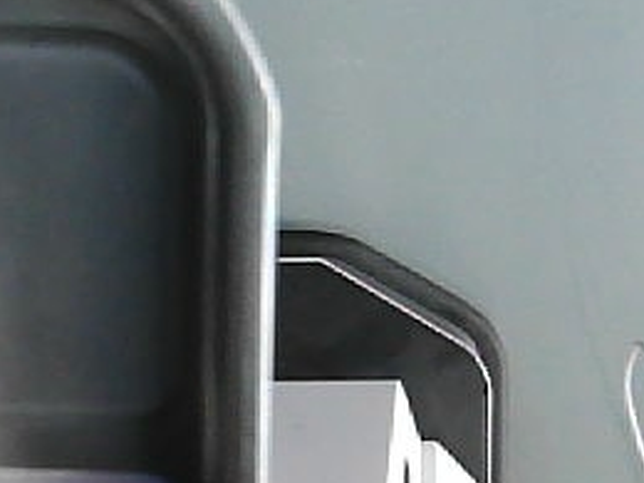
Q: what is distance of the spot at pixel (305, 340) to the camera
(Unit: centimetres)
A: 115.7 centimetres
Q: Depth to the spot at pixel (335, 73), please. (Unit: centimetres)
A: 99.9 centimetres
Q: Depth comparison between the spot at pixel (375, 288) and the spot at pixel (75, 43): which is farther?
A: the spot at pixel (375, 288)
